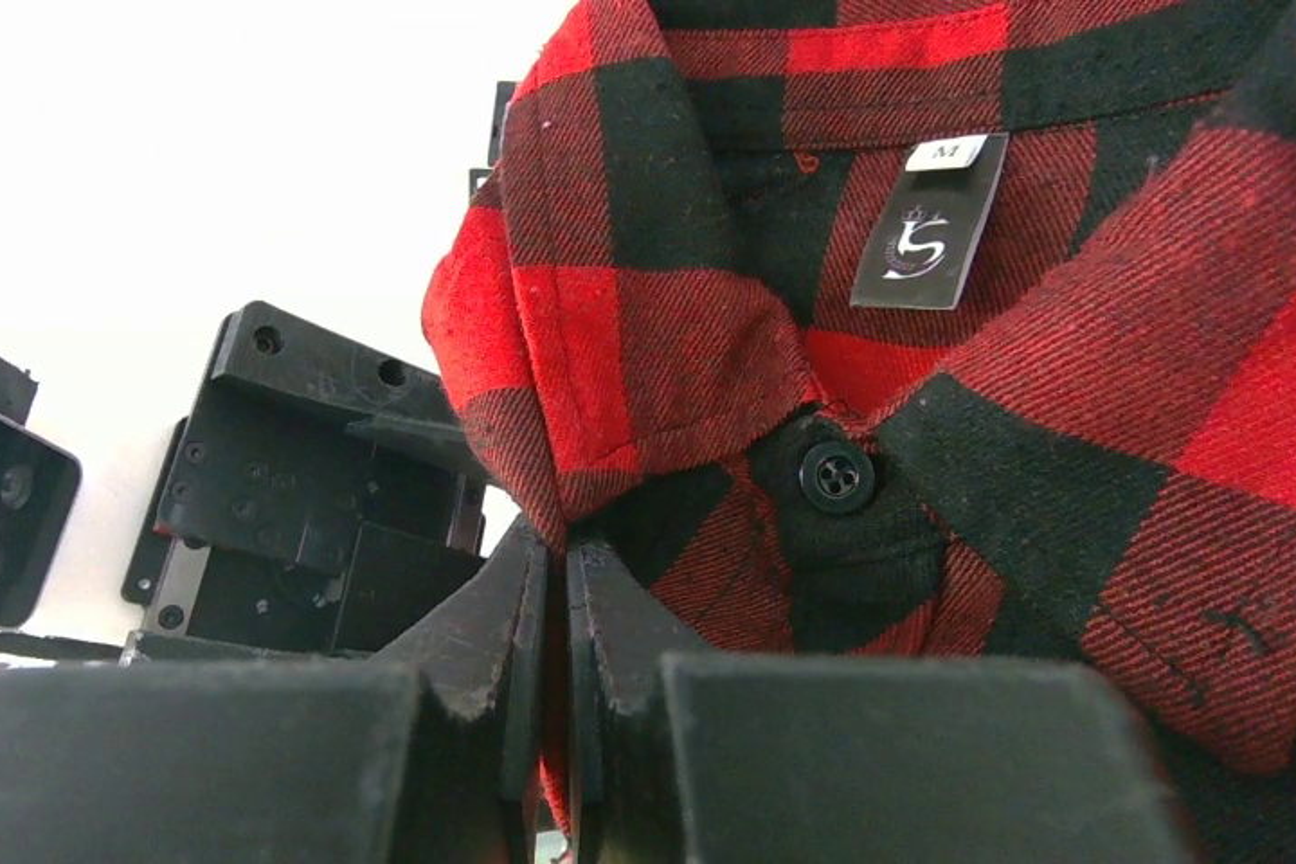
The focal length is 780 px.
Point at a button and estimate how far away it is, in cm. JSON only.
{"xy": [834, 467], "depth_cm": 13.0}
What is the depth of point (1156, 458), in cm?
10.0
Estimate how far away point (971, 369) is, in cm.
11.5
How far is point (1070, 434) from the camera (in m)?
0.105
